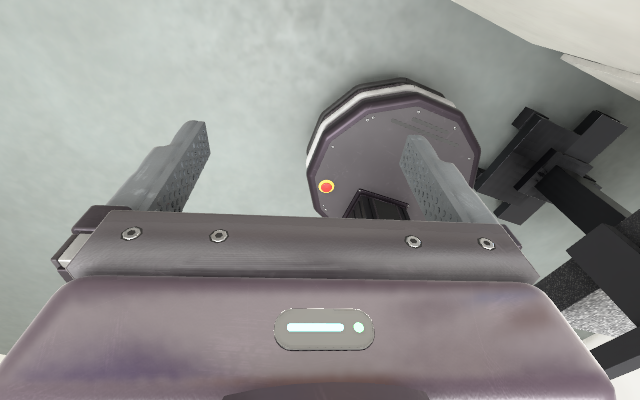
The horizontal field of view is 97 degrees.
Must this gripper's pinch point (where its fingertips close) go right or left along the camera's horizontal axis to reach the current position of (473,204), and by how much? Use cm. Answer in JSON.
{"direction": "right", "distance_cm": 6.7}

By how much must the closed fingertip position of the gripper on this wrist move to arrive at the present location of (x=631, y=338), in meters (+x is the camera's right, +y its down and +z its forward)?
(0.604, 0.297, 0.381)

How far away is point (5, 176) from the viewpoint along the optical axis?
1113 mm

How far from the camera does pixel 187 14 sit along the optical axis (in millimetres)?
801

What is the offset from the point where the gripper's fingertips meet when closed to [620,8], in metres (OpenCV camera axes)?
(0.296, -0.153, 0.112)

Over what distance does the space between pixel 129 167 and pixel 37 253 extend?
0.804 meters

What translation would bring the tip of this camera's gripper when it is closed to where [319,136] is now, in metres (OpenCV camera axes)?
(0.005, -0.159, 0.686)

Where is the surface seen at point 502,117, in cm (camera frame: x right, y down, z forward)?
(65.2, -29.5, 101.0)

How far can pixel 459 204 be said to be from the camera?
11.2 centimetres

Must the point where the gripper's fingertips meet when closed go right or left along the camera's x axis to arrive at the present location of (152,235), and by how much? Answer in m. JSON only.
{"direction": "left", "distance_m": 0.035}

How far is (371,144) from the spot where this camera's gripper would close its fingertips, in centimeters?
64.5

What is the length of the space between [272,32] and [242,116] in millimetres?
286

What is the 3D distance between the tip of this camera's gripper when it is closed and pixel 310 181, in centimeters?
69.0

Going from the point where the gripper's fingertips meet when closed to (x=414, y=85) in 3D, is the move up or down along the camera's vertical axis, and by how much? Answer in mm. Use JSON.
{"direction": "up", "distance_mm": 280}

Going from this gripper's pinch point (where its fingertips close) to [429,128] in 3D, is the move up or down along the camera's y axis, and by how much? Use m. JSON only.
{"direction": "up", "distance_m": 0.158}

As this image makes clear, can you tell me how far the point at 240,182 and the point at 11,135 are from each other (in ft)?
2.649

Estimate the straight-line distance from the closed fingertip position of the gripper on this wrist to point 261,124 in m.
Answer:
0.900

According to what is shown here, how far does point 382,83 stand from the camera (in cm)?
83.1

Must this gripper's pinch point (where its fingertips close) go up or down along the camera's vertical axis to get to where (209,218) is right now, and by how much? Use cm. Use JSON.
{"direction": "down", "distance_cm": 3.7}

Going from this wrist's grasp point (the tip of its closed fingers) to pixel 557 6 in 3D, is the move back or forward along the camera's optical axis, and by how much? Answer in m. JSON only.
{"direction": "forward", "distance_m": 0.195}
